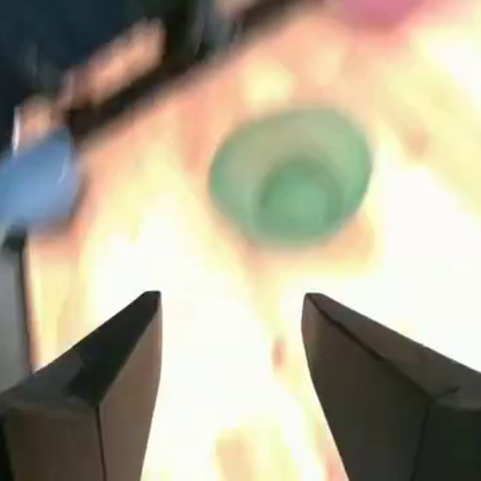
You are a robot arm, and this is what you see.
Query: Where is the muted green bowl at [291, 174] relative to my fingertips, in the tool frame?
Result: 4.0 inches right / 1.8 inches down / 15.7 inches forward
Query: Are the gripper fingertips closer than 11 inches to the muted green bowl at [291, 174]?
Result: no
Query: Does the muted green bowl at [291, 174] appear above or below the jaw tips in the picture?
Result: above
